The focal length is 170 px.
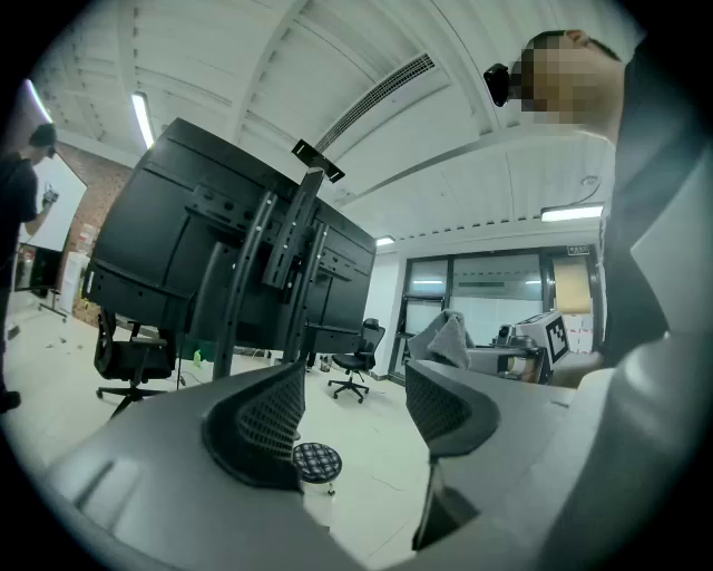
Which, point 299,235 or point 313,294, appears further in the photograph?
point 313,294

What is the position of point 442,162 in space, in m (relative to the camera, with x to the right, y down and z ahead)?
(0.843, -1.179, 1.324)

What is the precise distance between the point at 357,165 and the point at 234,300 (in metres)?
1.70

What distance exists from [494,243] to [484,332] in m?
1.55

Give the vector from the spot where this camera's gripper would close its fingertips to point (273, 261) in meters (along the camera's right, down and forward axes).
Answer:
(-0.276, -0.124, 0.402)

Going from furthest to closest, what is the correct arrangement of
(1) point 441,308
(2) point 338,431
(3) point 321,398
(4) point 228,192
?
1. (1) point 441,308
2. (3) point 321,398
3. (2) point 338,431
4. (4) point 228,192

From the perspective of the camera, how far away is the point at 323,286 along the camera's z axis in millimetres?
752

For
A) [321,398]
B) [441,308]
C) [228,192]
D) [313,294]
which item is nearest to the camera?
[228,192]

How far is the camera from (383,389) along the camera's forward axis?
8.864ft

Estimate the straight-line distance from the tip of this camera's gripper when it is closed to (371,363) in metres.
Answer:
2.44

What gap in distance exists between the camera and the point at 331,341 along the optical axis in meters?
0.75

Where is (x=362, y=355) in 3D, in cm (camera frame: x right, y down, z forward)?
(9.5, 104.6, 233.0)

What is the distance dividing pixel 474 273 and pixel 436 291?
817 millimetres

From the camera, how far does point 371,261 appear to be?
39.37 inches

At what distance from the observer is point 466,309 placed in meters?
2.72

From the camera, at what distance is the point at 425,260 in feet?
11.93

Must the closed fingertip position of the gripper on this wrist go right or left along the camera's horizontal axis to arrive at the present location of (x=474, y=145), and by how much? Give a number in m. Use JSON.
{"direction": "right", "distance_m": 1.037}

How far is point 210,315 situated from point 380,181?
1.87 meters

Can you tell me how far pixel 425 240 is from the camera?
3.24 m

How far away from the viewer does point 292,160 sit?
5.925 feet

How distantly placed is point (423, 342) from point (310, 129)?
2130mm

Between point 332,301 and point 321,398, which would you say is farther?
point 321,398

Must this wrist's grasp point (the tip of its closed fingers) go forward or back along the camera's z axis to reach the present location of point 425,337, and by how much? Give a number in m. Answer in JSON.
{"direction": "forward", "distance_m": 0.082}

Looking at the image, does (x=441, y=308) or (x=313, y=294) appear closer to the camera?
(x=313, y=294)

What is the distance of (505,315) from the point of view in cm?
221.7

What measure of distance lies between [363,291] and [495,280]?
113.94 inches

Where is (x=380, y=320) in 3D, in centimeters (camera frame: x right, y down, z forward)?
(53.8, 82.7, 363.9)
